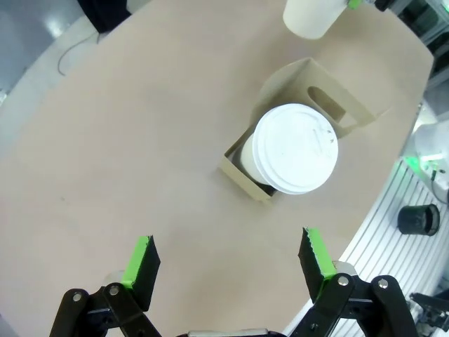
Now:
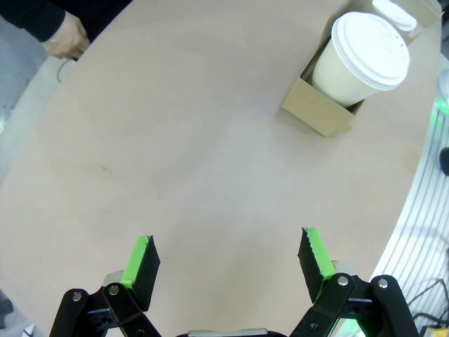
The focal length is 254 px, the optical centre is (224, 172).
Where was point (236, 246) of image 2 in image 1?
[161, 283]
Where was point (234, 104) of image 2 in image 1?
[178, 158]
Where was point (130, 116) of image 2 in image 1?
[88, 155]
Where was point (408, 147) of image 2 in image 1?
[349, 214]
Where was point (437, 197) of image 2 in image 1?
[387, 254]
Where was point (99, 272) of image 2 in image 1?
[53, 281]
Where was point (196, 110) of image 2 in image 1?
[143, 160]
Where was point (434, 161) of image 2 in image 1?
[391, 218]
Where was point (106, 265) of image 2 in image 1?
[58, 277]
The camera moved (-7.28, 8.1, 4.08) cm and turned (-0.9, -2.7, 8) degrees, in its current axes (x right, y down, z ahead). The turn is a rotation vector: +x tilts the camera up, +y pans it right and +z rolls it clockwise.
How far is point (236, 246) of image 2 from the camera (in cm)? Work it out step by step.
In image 1: (161, 283)
Lens distortion: too large to triangulate
Depth by eye ~ 33.6 cm
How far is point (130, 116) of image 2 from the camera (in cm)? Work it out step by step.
In image 1: (88, 155)
Lens distortion: too large to triangulate
Depth by eye ~ 35.9 cm
